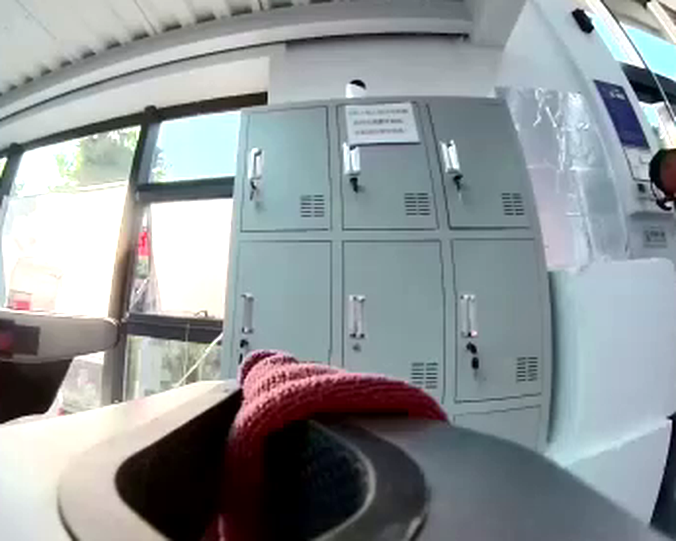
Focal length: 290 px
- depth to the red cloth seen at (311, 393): 9 cm
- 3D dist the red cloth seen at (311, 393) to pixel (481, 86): 194 cm
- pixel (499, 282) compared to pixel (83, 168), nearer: pixel (499, 282)
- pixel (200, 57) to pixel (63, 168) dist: 156 cm
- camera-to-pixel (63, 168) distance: 167 cm
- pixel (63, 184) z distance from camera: 165 cm
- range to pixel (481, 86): 149 cm
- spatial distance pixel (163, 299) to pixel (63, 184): 145 cm
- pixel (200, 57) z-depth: 145 cm
